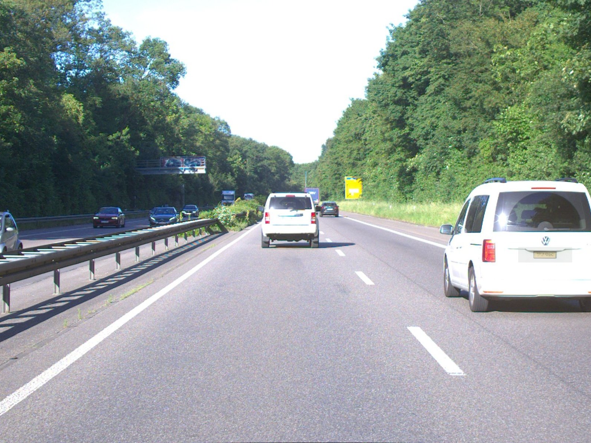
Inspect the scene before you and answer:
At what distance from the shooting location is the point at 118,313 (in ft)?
55.1

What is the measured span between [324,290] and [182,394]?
11.3 metres

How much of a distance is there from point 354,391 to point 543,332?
524 centimetres

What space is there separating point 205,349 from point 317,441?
16.1 feet

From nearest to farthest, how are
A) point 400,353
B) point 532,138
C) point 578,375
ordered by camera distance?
point 578,375 → point 400,353 → point 532,138

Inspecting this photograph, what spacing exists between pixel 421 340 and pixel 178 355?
2.93m

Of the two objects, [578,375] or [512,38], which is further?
[512,38]

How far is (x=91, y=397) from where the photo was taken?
9.88 m

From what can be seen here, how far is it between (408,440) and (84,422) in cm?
232

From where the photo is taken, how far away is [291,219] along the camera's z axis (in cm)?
3856

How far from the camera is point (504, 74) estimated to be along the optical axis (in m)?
79.5

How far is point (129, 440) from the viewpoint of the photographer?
8.11m

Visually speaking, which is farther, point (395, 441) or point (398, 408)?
point (398, 408)

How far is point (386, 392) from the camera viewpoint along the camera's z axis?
10.2 m

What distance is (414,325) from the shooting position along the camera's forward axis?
618 inches

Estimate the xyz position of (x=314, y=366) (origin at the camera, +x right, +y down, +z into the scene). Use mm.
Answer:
(178, 1344, 11842)

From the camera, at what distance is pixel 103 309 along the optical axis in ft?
58.3

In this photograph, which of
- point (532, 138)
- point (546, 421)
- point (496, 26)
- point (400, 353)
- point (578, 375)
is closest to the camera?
point (546, 421)

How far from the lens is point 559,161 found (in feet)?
190

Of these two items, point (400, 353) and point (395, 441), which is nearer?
point (395, 441)

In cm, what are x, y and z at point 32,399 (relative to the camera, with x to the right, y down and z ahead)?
(-203, 136, 977)

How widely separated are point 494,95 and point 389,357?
67.8 m

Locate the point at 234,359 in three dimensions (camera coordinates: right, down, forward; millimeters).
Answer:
(-592, 1329, 12248)
